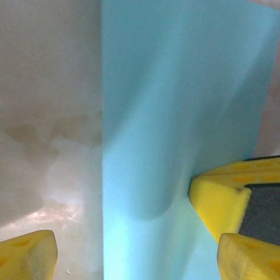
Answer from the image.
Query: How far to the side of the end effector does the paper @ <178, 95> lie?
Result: 2.0 cm to the right
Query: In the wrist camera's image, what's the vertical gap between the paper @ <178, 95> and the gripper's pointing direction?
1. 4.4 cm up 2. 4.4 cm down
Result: 1
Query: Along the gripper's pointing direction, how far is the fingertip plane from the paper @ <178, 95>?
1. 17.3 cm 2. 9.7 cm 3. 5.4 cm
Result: 3
